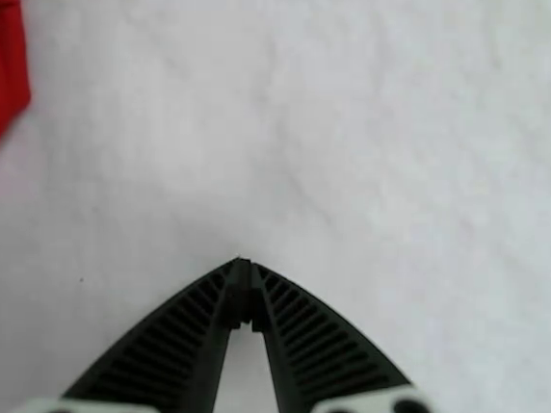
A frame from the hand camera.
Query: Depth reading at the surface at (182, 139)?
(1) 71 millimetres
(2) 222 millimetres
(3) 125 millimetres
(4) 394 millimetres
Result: (3) 125 millimetres
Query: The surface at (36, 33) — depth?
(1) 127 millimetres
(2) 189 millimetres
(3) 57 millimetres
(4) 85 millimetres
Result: (1) 127 millimetres
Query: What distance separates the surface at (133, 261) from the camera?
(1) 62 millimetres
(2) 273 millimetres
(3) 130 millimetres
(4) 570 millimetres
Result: (3) 130 millimetres
